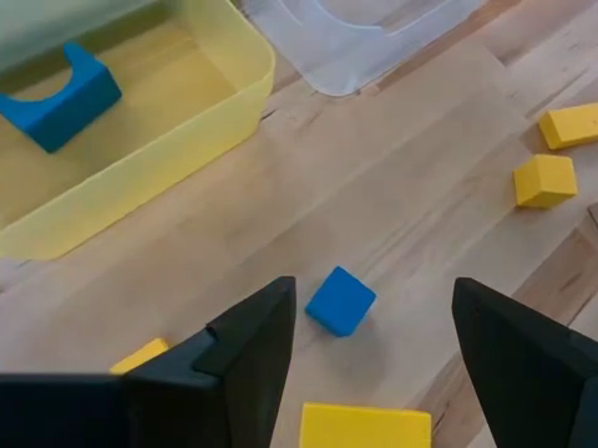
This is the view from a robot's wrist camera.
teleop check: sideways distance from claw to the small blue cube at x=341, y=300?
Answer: Left 0.012 m.
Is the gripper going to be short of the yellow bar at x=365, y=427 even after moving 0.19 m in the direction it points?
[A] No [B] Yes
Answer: [A]
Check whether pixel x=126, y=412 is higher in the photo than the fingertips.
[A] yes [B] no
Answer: [B]
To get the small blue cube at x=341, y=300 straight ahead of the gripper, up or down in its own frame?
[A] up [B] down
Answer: [B]
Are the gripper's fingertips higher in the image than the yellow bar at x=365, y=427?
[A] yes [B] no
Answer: [A]
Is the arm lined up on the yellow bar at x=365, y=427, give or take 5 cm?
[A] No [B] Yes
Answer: [A]
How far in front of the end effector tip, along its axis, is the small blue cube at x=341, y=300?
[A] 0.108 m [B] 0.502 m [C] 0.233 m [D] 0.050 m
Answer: [A]
